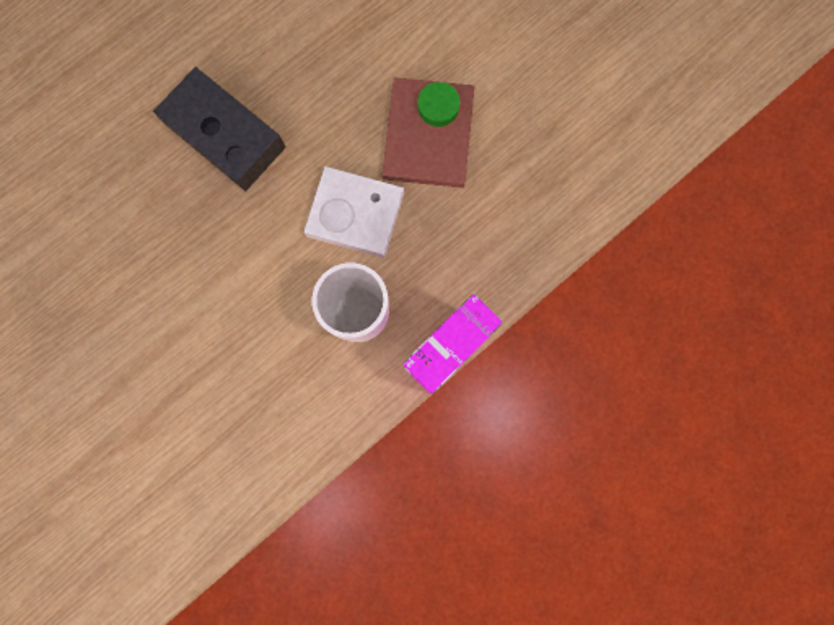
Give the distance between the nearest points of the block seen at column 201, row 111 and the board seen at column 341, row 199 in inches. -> 1.8
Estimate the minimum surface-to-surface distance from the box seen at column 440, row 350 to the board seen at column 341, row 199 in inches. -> 3.2
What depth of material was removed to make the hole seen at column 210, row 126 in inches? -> 0.4
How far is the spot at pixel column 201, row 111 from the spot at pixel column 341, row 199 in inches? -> 5.6
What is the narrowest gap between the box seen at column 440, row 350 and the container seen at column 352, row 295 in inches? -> 1.3
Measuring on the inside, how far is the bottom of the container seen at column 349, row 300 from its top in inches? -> 3.1
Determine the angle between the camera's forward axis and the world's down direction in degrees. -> 8
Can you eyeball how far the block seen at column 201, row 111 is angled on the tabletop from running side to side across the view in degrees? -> 40
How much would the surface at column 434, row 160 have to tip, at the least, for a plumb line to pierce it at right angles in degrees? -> 0
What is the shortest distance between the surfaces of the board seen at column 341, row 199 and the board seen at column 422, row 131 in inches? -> 0.3
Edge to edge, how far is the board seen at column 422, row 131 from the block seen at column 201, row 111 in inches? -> 3.6
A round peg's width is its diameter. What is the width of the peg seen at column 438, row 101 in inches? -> 1.5
